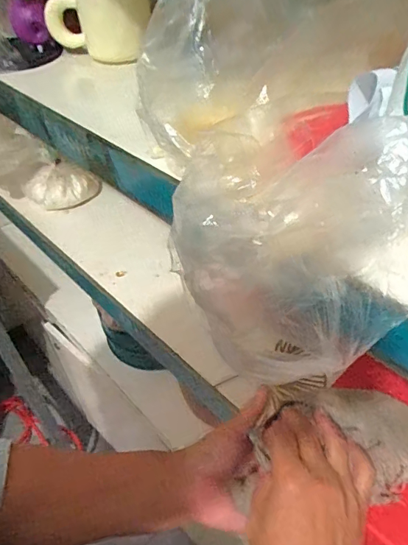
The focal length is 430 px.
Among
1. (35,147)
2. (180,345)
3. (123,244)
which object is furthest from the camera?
(123,244)

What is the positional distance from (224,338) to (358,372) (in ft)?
0.87

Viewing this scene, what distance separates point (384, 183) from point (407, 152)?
15mm

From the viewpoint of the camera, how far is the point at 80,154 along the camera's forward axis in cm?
45.1

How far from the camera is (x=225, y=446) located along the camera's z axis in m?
0.40

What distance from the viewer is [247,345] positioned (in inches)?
9.02

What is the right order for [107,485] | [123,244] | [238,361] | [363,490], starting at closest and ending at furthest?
[238,361] < [363,490] < [107,485] < [123,244]

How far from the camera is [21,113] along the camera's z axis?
0.52m

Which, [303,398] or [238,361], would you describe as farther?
[303,398]

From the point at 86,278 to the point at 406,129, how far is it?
1.887 feet

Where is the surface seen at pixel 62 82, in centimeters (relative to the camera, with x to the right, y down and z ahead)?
(-19.4, -26.1, 59.5)

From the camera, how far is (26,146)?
0.76 m

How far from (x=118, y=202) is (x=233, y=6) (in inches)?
22.44

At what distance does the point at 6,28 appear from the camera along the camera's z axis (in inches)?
24.61

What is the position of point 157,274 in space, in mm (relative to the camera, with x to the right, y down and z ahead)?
(-72, 3, 660)

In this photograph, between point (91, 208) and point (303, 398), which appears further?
point (91, 208)

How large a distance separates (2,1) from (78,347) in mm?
668

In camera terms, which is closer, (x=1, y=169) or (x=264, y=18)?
(x=264, y=18)

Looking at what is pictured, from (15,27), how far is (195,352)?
0.52 m

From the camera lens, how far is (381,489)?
35.5cm

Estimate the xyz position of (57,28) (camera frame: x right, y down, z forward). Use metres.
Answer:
(-0.193, -0.322, 0.569)

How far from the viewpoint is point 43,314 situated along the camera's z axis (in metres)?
1.04

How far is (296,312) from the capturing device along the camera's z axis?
0.22m
